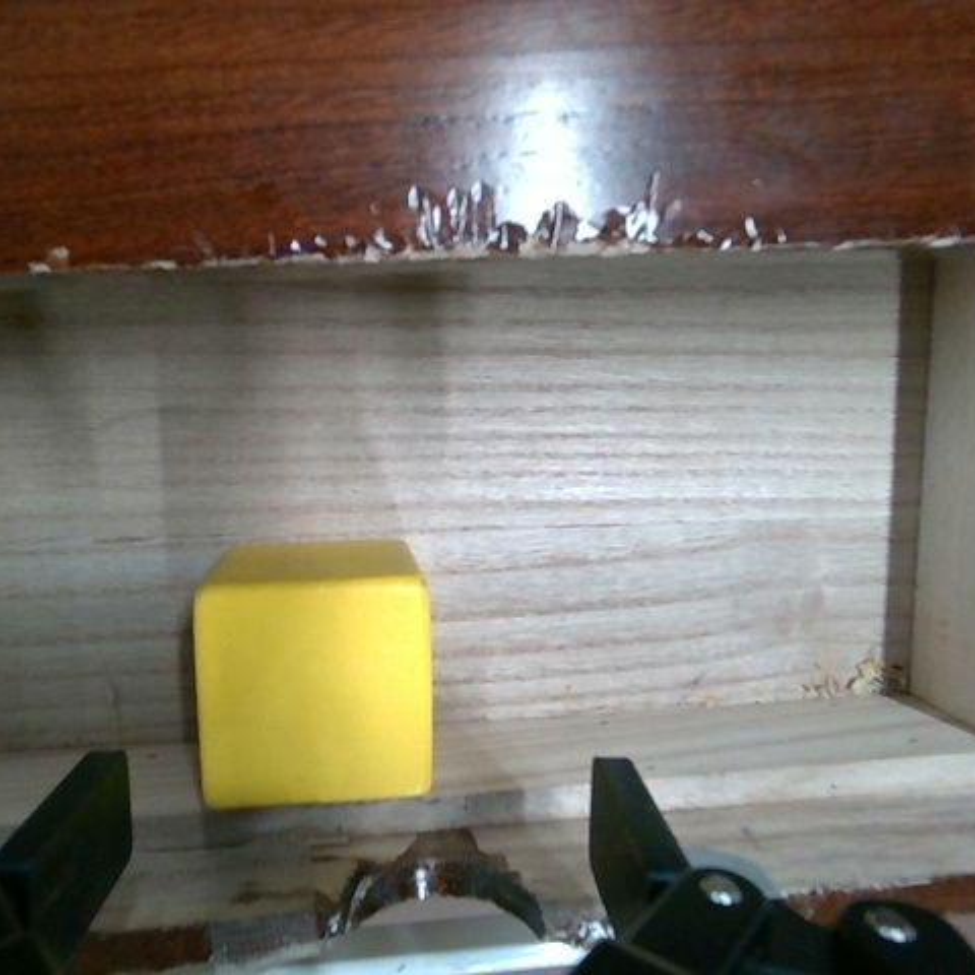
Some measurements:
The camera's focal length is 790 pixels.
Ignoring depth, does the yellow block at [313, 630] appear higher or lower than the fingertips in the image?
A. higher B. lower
A
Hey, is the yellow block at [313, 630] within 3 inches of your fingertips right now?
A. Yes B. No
A
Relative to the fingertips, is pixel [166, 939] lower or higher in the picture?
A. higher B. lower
B
